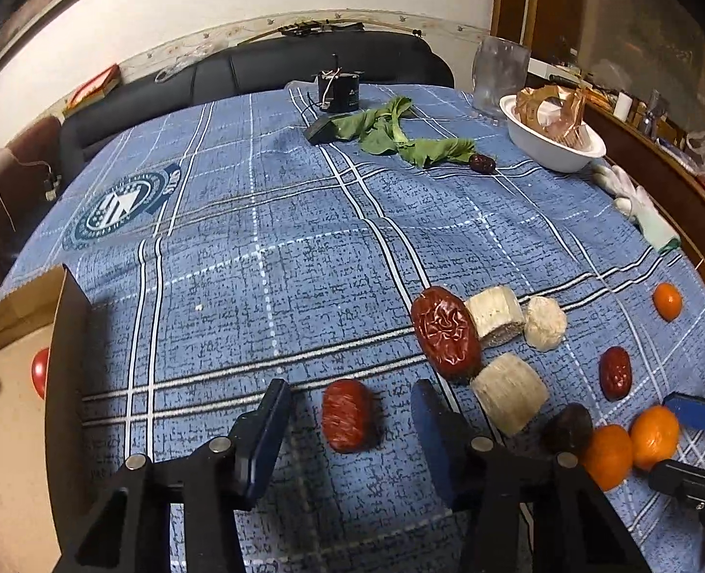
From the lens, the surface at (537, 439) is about 0.106 m away.
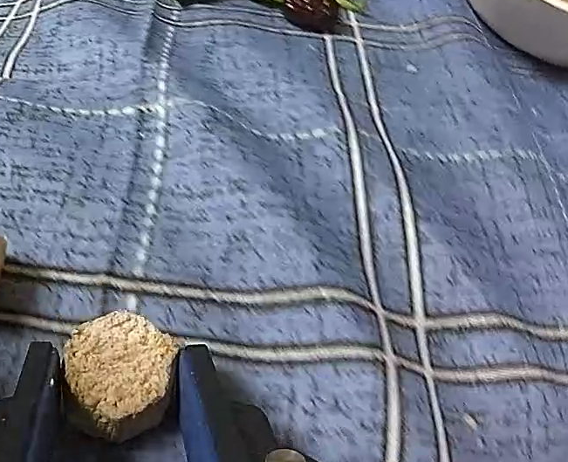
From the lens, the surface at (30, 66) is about 0.194 m away.
